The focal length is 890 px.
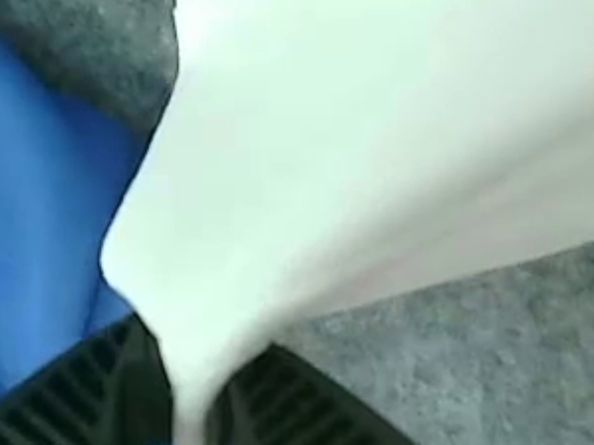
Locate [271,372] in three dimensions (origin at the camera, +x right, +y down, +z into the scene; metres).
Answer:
(-0.003, 0.020, 0.119)

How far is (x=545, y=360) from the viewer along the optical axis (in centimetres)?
19.4

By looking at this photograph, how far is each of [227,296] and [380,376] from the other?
0.082 metres

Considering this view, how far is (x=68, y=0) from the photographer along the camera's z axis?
0.184m

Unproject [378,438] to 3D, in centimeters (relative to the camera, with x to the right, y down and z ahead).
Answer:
(0.9, 2.4, 10.4)

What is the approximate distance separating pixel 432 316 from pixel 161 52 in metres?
0.080

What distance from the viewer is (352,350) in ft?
0.645

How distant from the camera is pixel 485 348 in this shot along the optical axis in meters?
0.194

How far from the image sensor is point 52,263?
161 mm

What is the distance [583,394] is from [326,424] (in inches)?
4.11

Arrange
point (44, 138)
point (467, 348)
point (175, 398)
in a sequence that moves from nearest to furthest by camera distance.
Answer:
point (175, 398), point (44, 138), point (467, 348)

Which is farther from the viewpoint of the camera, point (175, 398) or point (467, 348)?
point (467, 348)

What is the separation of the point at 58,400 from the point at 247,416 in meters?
0.023

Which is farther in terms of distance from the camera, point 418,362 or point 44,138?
point 418,362

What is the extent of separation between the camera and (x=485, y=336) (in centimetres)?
19.4

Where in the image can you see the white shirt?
(493, 0)

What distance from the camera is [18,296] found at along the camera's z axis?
0.539ft

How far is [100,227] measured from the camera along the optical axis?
161 mm
